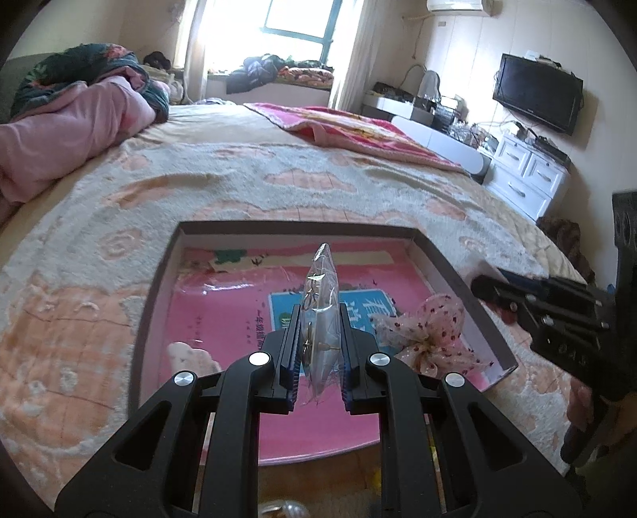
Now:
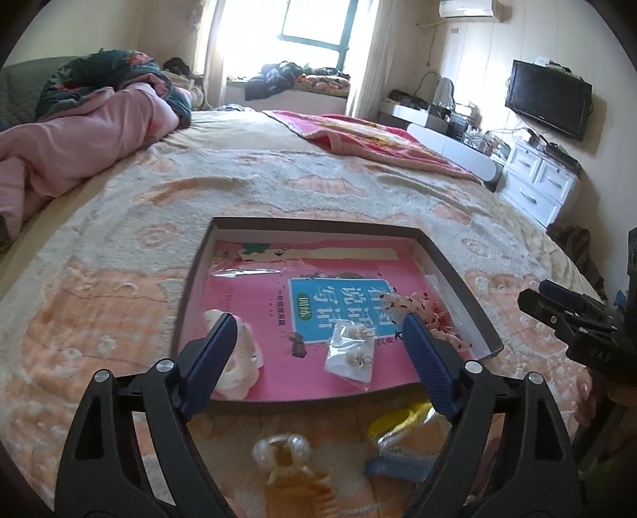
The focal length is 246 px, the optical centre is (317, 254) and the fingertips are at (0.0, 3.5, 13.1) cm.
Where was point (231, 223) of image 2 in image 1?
[200, 228]
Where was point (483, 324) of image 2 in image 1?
[494, 337]
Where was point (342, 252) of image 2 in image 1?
[330, 257]
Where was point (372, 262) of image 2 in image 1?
[365, 268]
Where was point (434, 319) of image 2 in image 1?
[442, 337]
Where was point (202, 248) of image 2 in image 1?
[165, 258]
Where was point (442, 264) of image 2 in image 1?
[444, 268]
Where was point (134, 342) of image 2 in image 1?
[96, 377]
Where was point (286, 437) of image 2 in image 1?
[279, 505]
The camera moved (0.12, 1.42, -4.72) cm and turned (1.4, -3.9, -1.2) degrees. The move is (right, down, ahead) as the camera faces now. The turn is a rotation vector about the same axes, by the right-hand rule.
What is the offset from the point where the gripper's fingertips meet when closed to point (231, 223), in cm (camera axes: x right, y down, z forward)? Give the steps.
In image 1: (200, 228)
Lens distortion: too large to triangulate
Depth by eye ≈ 30.1 cm
Right of the camera ≈ -11.1 cm
Down from the camera ≈ -3.9 cm
Offset = (right, down, depth) − fingertips = (-11.1, -3.9, 30.1) − (0.0, 3.5, 13.1) = (-11.1, -7.4, 17.0) cm
Between the fingers? no
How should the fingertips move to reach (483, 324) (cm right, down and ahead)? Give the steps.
In image 1: (494, 337)
Lens distortion: too large to triangulate
Depth by eye ≈ 22.1 cm
Right of the camera ≈ 18.5 cm
Down from the camera ≈ 7.8 cm
Offset = (right, down, depth) − fingertips = (18.5, 7.8, 22.1) − (0.0, 3.5, 13.1) = (18.5, 4.3, 9.0) cm
Between the fingers? no
